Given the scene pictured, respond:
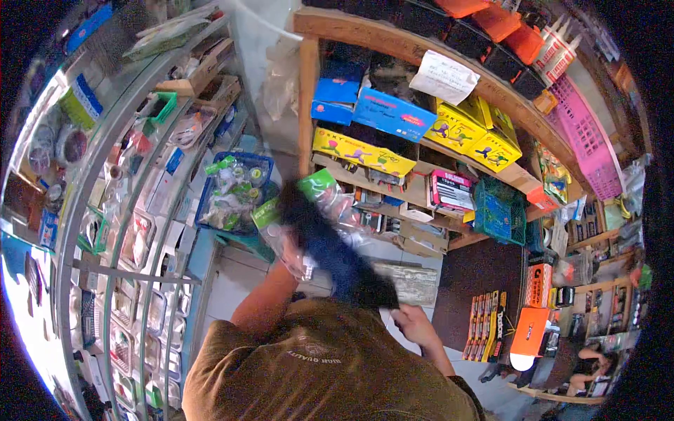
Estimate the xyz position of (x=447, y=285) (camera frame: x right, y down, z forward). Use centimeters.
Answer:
(76.6, 46.2, 119.4)

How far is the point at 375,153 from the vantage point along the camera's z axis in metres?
0.617

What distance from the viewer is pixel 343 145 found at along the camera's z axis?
63.6cm

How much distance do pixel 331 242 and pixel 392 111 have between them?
1.063ft

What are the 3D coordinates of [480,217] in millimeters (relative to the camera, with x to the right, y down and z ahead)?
(598, 12, 697)

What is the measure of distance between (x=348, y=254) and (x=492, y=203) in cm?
74.3

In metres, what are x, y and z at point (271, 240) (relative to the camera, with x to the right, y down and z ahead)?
(-0.099, 0.045, 0.365)

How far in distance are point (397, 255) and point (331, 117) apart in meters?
1.081

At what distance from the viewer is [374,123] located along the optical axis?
0.501 metres

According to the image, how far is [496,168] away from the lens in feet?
1.659

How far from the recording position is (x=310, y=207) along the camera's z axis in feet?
1.263

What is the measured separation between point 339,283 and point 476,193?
0.708 meters

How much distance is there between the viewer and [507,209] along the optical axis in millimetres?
720

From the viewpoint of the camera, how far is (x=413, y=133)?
0.486m

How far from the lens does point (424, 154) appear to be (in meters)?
0.845

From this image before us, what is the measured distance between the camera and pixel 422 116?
417 mm
